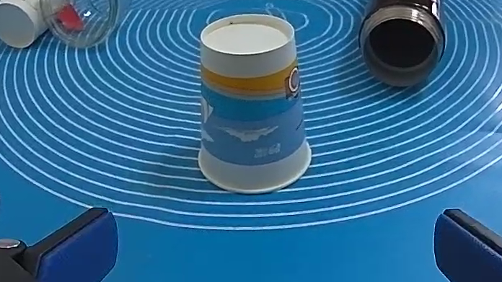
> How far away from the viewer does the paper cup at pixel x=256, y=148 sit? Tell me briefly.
Somewhere near 29.5 cm.
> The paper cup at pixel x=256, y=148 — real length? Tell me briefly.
Best guess, 10.2 cm.
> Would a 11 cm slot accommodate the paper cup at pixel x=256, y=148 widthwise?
yes
